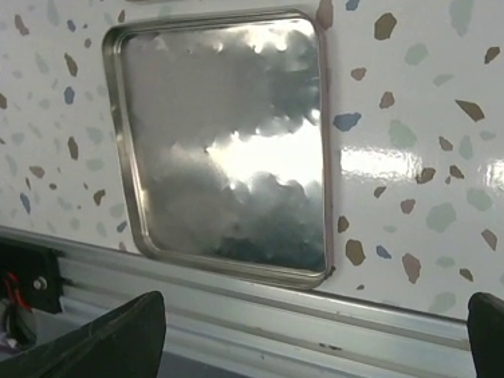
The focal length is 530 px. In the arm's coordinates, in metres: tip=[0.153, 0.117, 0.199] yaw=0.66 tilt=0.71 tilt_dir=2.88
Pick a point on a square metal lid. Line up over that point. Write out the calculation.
Square metal lid: pixel (223, 138)
Spot straight below the gripper: (469, 177)
Offset right in the image ≈ -0.177 m
Offset up in the image ≈ 0.011 m
Image right, in the arm's axes = (cos(yaw), sin(yaw)) = (cos(0.66), sin(0.66)) = (0.790, 0.613)
Image up, in the arm's axes = (-sin(yaw), cos(yaw)) = (-0.613, 0.790)
Move = offset right × image right + offset up × image up = -0.177 × (0.790, 0.613) + 0.011 × (-0.613, 0.790) = (-0.147, -0.100) m
Target = tip + move = (0.153, 0.117) + (-0.147, -0.100) = (0.006, 0.017) m
Distance to move = √((-0.147)² + (-0.100)²) = 0.178 m
Lined up to begin with (within 0.02 m)? 0.178 ≥ 0.02, so no
